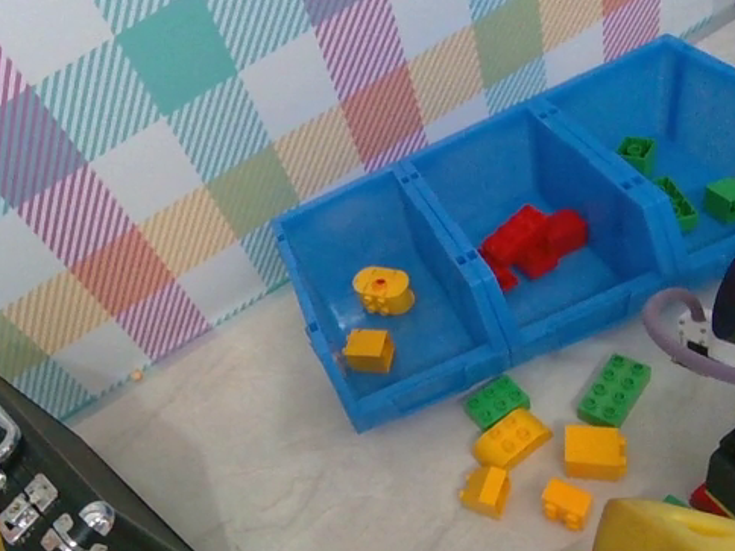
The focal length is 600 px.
Which side should I shove the black latched case at pixel (91,550) from, left or right, so it slides out of the frame across the closer side edge? Return JSON.
Answer:
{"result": "right"}
Would turning the camera to the right make the black latched case at pixel (91,550) drift toward the edge of the frame? Return JSON.
Answer:
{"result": "yes"}
